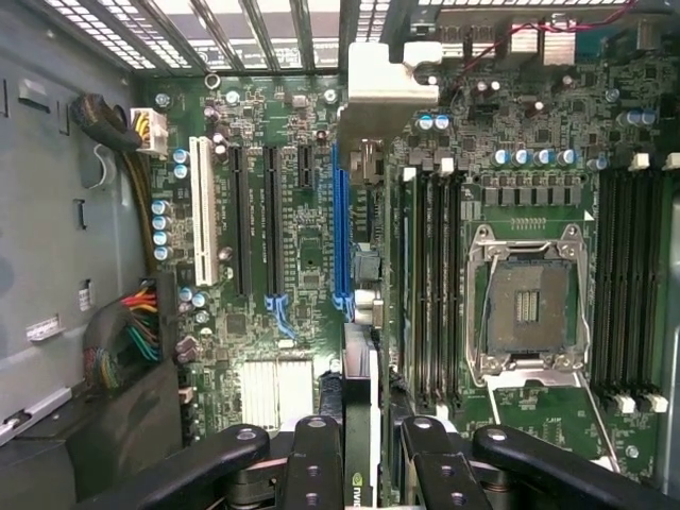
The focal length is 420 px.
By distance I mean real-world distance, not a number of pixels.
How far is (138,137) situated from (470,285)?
205 millimetres

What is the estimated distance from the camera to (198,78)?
0.25m

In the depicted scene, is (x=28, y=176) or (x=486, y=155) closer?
(x=28, y=176)

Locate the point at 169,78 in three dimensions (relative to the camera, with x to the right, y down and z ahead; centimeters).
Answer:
(-10.0, -10.8, 24.6)

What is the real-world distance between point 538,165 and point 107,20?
236 mm

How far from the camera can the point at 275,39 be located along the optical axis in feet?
0.67

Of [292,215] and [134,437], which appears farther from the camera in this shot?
[292,215]

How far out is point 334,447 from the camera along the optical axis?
94 millimetres

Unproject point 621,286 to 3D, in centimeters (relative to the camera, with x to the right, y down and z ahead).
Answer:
(17.8, 1.7, 26.1)

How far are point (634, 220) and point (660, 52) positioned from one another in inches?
4.00

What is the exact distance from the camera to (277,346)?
263mm

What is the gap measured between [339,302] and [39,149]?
0.533 ft

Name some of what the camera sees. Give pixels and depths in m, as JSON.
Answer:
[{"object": "gpu", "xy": [360, 383], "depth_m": 0.129}]

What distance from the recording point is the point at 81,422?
0.16 meters

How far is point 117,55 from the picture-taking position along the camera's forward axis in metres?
0.21

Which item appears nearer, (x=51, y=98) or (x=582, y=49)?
(x=51, y=98)

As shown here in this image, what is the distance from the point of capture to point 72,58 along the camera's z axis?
0.19 meters

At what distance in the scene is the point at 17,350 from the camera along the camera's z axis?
0.16 metres
